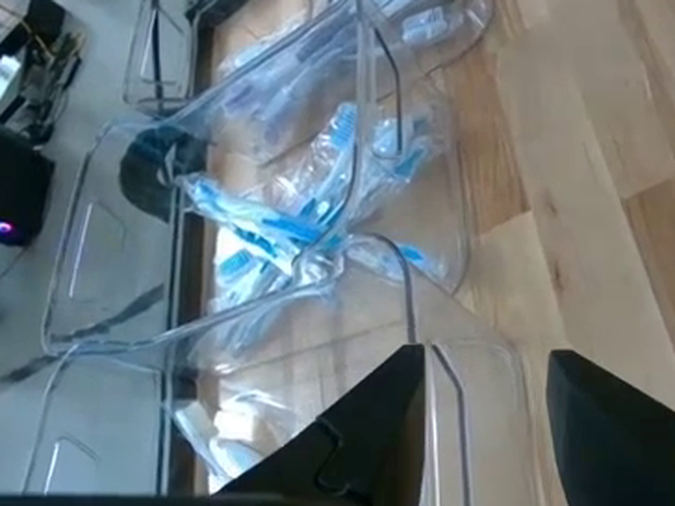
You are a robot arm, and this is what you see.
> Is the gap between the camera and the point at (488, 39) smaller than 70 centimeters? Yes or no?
Yes.
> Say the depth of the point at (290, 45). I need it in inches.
15.4 inches.
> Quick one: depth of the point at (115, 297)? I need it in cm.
45.6 centimeters.
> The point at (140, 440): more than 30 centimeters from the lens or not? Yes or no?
Yes.
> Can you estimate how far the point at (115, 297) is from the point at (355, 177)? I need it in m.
About 0.200 meters, straight-line.
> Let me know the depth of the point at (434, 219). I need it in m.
Approximately 0.354 meters.
